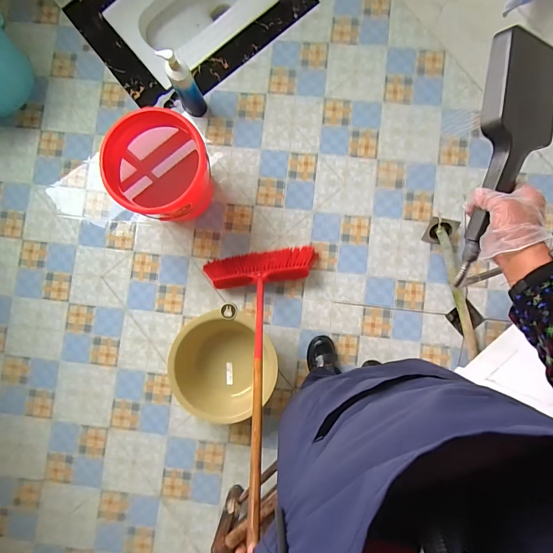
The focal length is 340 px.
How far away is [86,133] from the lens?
126.3 centimetres

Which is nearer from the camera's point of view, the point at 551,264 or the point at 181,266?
the point at 551,264

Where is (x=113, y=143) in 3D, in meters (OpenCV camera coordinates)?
(-0.465, -0.380, 0.977)

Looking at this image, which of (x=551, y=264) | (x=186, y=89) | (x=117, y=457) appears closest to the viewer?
(x=551, y=264)

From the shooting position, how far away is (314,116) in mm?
1249

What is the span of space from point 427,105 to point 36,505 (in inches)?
78.95

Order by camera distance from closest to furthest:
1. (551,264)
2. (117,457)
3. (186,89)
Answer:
(551,264), (186,89), (117,457)

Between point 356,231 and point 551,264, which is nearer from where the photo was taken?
point 551,264

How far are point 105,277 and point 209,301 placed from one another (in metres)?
0.390

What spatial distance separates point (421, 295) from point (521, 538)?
3.650 ft

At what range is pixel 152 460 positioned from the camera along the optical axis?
120.1 centimetres

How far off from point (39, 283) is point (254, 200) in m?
0.845

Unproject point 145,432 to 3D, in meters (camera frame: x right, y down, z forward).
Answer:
(-0.466, 0.551, 1.213)

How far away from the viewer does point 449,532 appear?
0.146 metres

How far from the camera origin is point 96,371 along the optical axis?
1234mm

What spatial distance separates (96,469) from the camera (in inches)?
47.57

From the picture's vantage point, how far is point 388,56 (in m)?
1.255

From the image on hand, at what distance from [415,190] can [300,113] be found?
0.498m

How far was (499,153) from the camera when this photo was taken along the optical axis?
43.3cm

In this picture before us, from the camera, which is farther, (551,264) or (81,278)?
(81,278)

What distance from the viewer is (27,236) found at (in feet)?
4.116

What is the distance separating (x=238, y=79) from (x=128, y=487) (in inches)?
59.80

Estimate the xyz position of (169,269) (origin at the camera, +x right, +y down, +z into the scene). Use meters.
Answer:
(-0.389, -0.026, 1.241)
